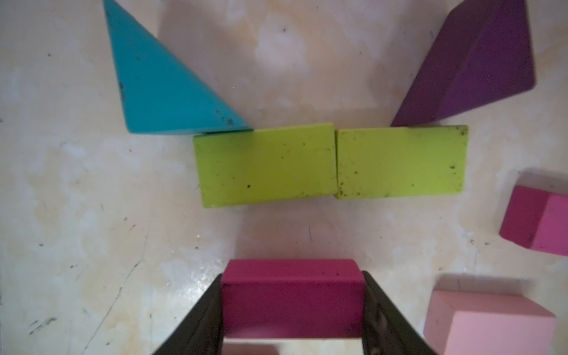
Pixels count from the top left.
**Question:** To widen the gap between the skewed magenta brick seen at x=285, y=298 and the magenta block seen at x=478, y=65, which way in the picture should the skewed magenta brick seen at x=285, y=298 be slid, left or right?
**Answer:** left

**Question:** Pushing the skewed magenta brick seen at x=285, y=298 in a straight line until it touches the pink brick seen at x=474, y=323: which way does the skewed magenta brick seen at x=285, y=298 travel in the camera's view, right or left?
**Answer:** right

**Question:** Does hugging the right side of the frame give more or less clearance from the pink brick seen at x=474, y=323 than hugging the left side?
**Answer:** less

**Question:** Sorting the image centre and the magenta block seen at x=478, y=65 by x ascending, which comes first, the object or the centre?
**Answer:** the centre

